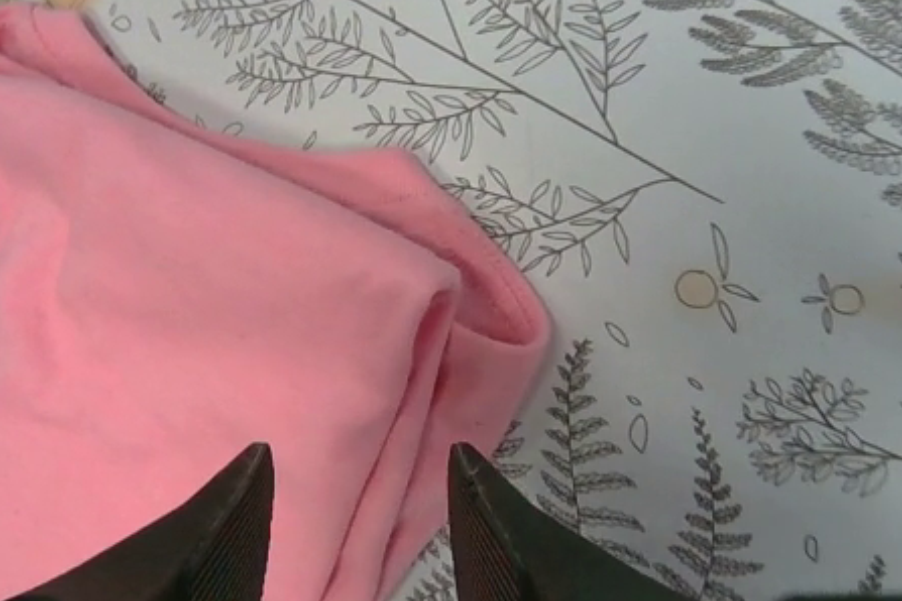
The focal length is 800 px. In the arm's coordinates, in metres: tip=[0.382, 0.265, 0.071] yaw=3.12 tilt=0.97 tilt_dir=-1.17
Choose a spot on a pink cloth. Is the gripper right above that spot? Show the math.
Pink cloth: at (103, 293)
Going straight down, the gripper lands at: (452, 437)
Gap right in the picture ≈ -0.103 m
Gap up in the picture ≈ 0.036 m
Picture right, in the arm's axes = (cos(yaw), sin(yaw)) = (cos(3.12), sin(3.12)) = (-1.000, 0.022)
Picture up, in the arm's axes = (-sin(yaw), cos(yaw)) = (-0.022, -1.000)
Move = gap right · picture right + gap up · picture up = -0.103 · (-1.000, 0.022) + 0.036 · (-0.022, -1.000) = (0.102, -0.038) m
New position = tip + move = (0.382, 0.265) + (0.102, -0.038) = (0.484, 0.227) m
Length of the move = √(0.102² + (-0.038)²) = 0.109 m
Lined up (within 0.02 m)? 0.109 ≥ 0.02, so no
